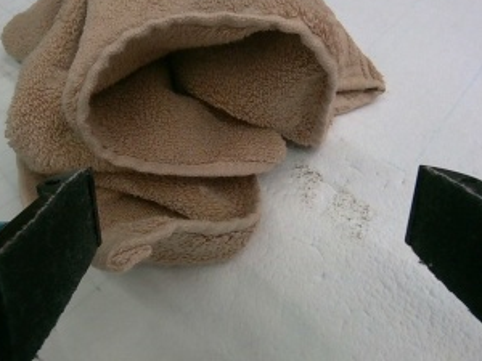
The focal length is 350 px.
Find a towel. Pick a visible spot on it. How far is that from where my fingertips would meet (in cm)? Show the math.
Where the fingertips would meet: pixel (242, 194), depth ≈ 11.2 cm
Towel: pixel (180, 113), depth ≈ 16.6 cm
Ahead = object depth - fingertip depth = 16.6 - 11.2 = 5.4 cm
Right of the fingertips ≈ -2.5 cm
Down from the fingertips ≈ -3.5 cm
Straight-line distance = sqrt(ahead^2 + right^2 + down^2) = sqrt(5.4^2 + (-2.5)^2 + (-3.5)^2) = 6.9 cm
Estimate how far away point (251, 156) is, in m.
0.17
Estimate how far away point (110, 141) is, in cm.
14.5
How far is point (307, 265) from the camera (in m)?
0.16
